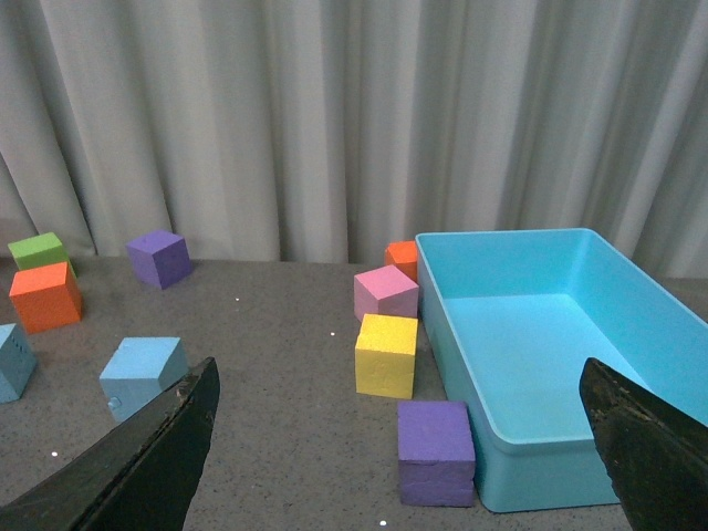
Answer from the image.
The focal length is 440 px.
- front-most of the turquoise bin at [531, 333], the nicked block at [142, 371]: The nicked block.
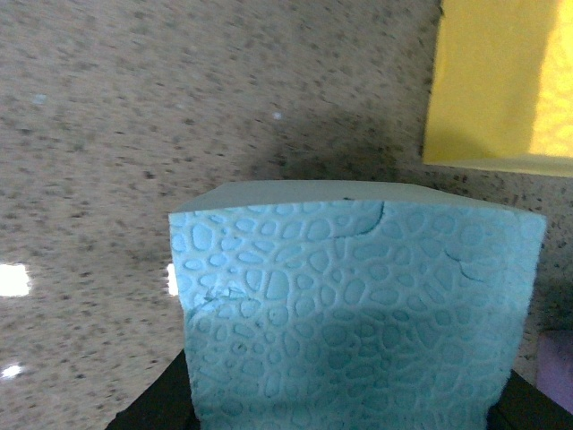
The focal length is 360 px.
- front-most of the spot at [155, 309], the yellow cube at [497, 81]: The yellow cube at [497, 81].
